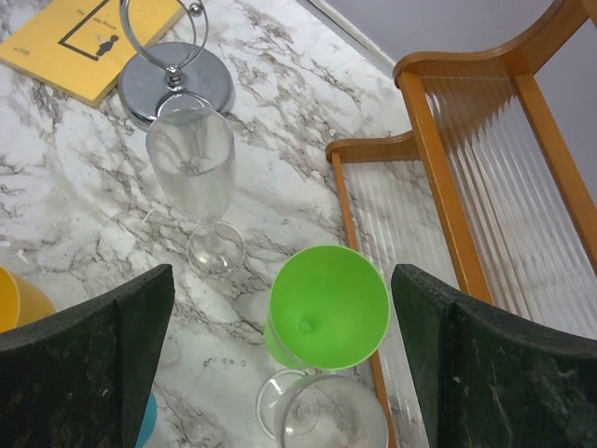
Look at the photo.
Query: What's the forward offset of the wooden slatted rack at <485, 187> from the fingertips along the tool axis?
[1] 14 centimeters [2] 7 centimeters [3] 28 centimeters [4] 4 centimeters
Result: [3] 28 centimeters
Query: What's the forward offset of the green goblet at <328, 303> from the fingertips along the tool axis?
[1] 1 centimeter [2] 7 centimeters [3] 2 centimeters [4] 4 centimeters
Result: [2] 7 centimeters
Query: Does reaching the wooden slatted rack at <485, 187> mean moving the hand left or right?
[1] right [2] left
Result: [1] right
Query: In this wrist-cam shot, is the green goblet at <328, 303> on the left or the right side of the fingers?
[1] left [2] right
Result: [2] right
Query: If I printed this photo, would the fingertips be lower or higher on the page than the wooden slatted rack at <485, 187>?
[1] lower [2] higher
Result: [1] lower
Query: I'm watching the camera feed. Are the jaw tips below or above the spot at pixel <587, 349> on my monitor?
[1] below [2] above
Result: [2] above
